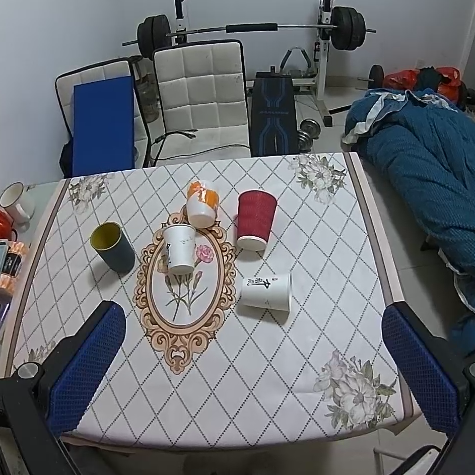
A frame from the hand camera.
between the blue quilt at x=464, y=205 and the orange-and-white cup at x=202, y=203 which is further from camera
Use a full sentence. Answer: Measured from the camera, the farther of the blue quilt at x=464, y=205 and the orange-and-white cup at x=202, y=203 is the blue quilt.
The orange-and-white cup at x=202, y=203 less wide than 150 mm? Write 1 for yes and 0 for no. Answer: 1
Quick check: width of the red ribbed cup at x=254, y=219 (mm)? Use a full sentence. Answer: The red ribbed cup at x=254, y=219 is approximately 78 mm in width.
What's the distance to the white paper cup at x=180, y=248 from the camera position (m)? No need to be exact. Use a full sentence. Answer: In camera coordinates, the white paper cup at x=180, y=248 has a depth of 0.61 m.
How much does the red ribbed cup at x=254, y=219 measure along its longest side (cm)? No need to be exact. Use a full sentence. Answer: The object referred to as the red ribbed cup at x=254, y=219 is roughly 13 cm long.
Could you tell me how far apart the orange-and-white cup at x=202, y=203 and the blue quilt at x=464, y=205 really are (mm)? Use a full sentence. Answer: A straight line from the orange-and-white cup at x=202, y=203 to the blue quilt at x=464, y=205 would be 1126 mm long.
